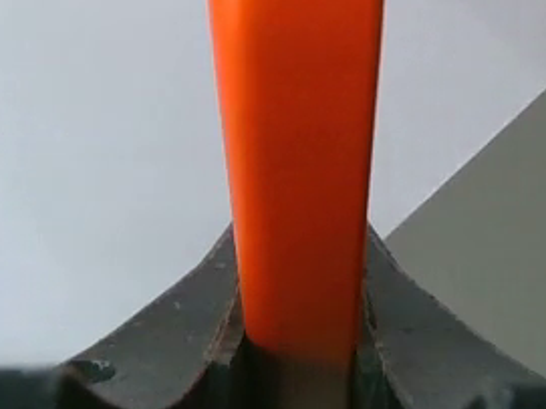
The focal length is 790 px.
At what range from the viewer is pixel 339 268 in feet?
0.252

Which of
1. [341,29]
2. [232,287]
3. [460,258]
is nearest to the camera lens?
[341,29]

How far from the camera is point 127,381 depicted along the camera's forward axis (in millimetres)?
73

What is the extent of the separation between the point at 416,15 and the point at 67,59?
8.21 inches

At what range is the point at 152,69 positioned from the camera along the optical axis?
0.476 meters

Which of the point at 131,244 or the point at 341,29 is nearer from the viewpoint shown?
the point at 341,29

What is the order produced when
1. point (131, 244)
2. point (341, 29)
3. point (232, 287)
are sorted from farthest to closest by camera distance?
point (131, 244) → point (232, 287) → point (341, 29)

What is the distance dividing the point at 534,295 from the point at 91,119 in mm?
293

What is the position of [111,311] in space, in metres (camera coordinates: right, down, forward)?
(-0.140, 0.091, 0.716)

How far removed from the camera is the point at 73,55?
18.55 inches

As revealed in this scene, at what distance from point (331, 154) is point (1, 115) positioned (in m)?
0.490

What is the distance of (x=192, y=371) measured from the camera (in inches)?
2.98

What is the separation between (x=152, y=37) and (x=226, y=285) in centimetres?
37.5

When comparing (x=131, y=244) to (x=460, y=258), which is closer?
(x=460, y=258)

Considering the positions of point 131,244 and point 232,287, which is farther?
point 131,244

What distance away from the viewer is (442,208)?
1.739ft

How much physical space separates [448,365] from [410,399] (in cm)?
1.4

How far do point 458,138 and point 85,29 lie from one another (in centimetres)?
24.1

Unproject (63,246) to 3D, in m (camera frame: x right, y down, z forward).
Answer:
(-0.164, 0.032, 0.640)

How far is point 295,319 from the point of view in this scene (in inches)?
3.23

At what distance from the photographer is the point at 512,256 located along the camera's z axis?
445mm

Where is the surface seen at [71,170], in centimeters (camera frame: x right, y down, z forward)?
(-14.0, -2.5, 56.1)

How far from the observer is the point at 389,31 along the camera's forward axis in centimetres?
44.0
